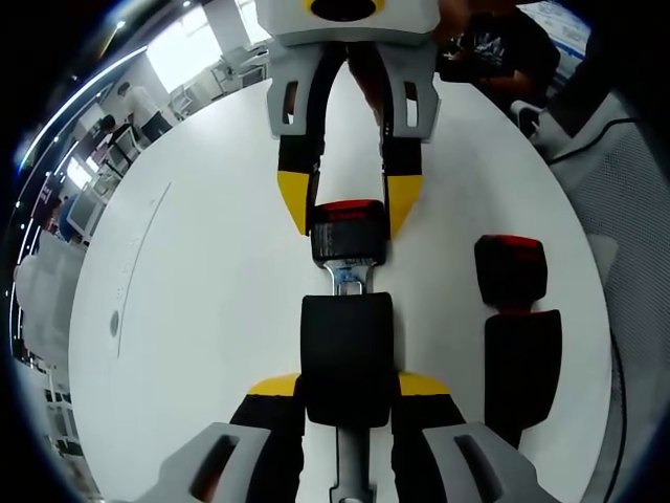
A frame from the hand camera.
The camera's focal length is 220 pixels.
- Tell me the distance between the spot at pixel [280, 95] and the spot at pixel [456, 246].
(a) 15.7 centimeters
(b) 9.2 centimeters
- a
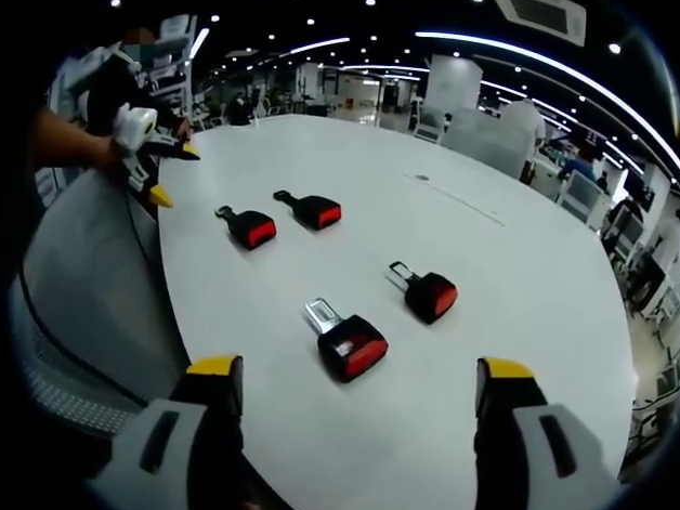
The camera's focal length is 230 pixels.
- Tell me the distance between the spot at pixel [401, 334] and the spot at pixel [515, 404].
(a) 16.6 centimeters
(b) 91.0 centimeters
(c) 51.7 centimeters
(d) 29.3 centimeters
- a
